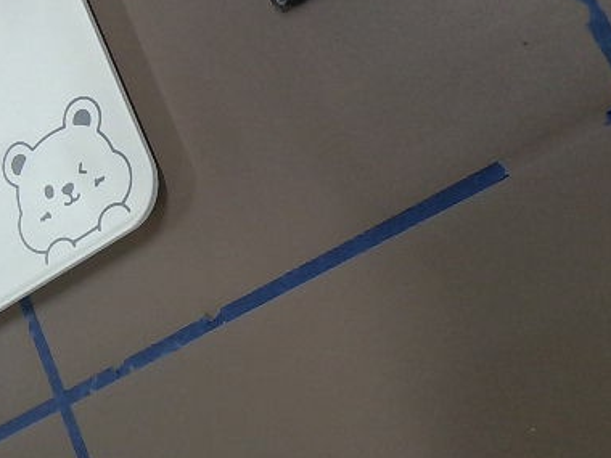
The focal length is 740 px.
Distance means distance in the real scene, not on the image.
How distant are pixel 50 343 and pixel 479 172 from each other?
30.7 centimetres

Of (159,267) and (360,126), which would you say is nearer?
(360,126)

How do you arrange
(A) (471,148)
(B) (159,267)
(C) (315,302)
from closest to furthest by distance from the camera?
(A) (471,148), (C) (315,302), (B) (159,267)

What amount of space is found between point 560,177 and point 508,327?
0.262ft

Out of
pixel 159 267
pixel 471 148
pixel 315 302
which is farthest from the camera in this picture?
pixel 159 267

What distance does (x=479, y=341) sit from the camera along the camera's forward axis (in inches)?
15.40

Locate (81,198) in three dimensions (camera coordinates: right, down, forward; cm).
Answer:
(-15.0, -2.0, 49.2)

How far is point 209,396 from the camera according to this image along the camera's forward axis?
0.452 meters

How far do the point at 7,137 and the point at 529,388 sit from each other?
0.382 meters

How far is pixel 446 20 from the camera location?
40.1 cm

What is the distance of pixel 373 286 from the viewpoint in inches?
16.30

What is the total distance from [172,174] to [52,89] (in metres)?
0.116

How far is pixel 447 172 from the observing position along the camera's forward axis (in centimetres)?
39.9

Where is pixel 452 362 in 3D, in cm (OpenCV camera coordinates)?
(7.7, 7.0, 39.6)

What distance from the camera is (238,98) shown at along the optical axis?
449 mm

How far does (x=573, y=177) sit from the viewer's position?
37.5 cm

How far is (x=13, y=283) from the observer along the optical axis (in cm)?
51.4

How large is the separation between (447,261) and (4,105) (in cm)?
33.3

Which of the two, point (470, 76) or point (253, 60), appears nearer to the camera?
point (470, 76)

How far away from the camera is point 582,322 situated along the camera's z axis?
37.2 cm

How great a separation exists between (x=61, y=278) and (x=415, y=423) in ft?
0.833

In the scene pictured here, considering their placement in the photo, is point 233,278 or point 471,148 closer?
point 471,148

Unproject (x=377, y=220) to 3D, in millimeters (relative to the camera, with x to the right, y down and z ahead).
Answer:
(39, -5, 414)
